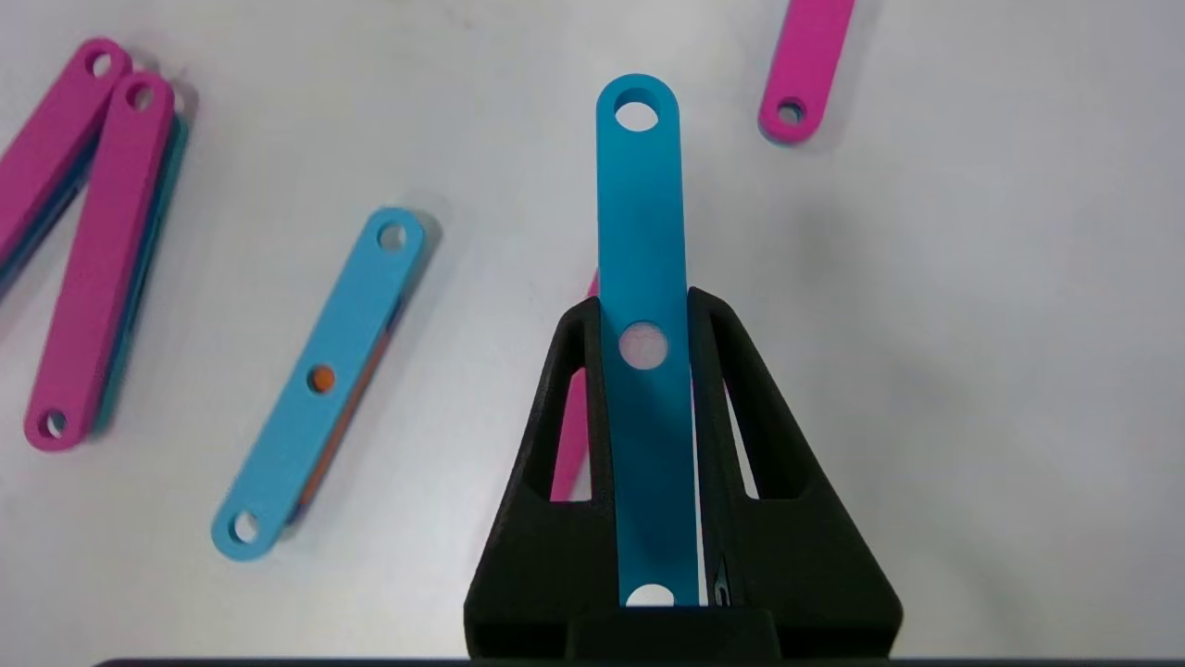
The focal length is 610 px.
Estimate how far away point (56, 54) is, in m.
0.220
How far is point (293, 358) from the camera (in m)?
0.201
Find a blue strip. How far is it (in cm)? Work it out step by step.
Position in the image: (642, 231)
Opposite edges: (632, 74), (659, 584)
Size in pixels = sqrt((659 - 632)**2 + (584 - 74)**2) = 511 px
Real size ~ 11.0 cm
Distance from the camera = focal length * real size / size in pixels = 610 * 11.0 / 511 = 13.1 cm
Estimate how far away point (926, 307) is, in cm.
19.3
